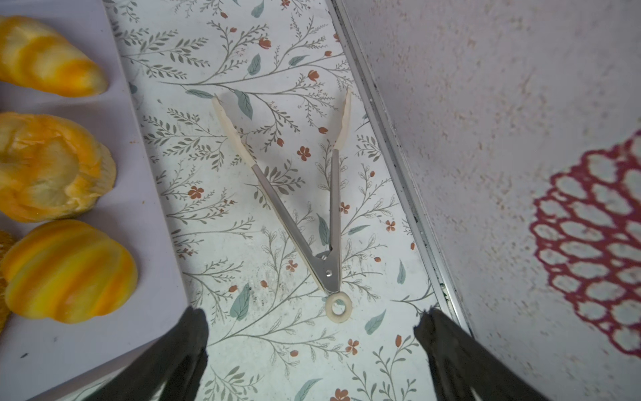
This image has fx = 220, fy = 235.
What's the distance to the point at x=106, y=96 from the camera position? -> about 24.1 cm
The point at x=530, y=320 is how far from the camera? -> about 24.3 cm
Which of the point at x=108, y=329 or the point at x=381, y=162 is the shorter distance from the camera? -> the point at x=108, y=329
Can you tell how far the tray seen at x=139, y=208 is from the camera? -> about 22.6 cm
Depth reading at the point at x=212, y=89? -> about 27.0 cm
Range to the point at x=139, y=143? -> about 23.8 cm
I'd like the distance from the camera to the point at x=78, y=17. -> about 25.3 cm
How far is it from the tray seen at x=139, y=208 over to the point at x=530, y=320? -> about 42.7 cm
